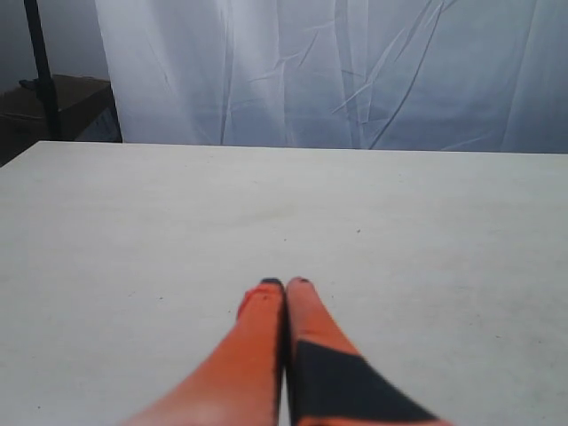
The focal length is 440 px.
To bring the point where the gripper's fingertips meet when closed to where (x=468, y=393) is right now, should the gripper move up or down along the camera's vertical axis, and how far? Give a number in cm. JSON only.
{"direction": "down", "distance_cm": 11.2}

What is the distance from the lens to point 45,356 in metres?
0.340

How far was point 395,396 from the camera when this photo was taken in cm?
6.8

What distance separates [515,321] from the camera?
376mm

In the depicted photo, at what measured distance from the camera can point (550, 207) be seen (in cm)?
54.4

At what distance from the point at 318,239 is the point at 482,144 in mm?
497

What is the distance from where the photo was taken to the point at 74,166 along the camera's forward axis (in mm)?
627

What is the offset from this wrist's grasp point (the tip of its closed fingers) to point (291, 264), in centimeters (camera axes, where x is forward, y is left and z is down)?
(32.0, -0.8, 3.9)

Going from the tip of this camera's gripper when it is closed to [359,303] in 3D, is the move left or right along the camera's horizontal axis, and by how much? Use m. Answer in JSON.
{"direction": "right", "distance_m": 0.068}

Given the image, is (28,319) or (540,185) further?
(540,185)

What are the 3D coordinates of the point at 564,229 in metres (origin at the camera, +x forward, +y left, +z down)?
(0.501, -0.321, 0.041)

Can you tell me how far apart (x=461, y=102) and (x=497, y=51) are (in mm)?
98

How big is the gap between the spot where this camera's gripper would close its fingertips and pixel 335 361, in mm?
43

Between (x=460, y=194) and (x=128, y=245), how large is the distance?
1.344 feet

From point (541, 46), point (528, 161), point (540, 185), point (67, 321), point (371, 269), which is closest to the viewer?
point (67, 321)

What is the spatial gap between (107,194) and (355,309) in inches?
13.68

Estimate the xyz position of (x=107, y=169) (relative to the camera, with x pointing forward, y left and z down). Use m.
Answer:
(0.620, 0.246, -0.034)

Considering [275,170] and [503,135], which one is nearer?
[275,170]

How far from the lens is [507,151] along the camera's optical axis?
0.820 metres

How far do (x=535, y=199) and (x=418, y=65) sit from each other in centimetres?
31.6

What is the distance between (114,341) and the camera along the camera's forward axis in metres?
0.354

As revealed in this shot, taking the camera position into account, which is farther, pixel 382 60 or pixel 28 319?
pixel 382 60

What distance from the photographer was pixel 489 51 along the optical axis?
74.1 centimetres

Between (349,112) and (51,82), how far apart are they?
0.523 m

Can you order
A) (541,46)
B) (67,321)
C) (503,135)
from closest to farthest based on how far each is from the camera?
(67,321) → (541,46) → (503,135)

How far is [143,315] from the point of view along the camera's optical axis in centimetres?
37.8

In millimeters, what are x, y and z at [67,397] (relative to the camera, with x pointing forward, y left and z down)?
(310, 151, 143)
